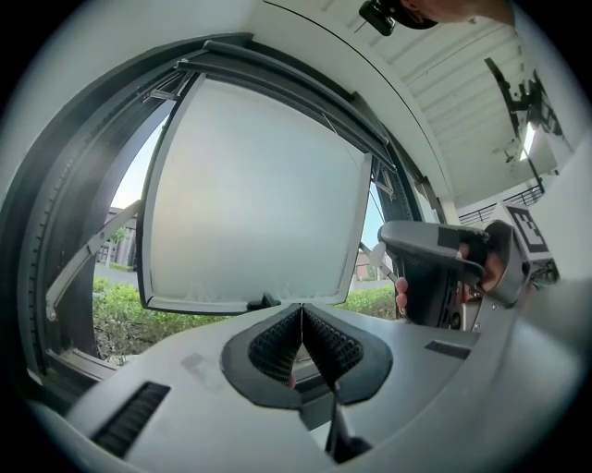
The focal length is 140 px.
Which is the more faraway one, the surface at (x=265, y=280) or the surface at (x=313, y=318)? Answer in a sentence. The surface at (x=265, y=280) is further away.
Would the surface at (x=212, y=216) be more than 600mm from the camera in this shot? (Y/N) N
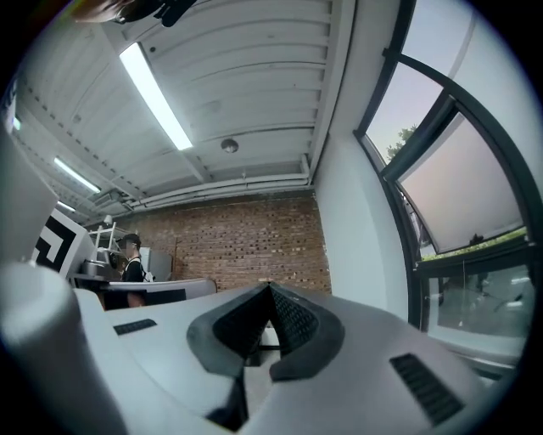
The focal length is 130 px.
Which is the more faraway one, the surface at (x=295, y=212) or the surface at (x=223, y=144)? Answer in a sentence. The surface at (x=295, y=212) is further away.
Would the surface at (x=181, y=181) be more than 1000mm from the camera in this shot? (Y/N) Y
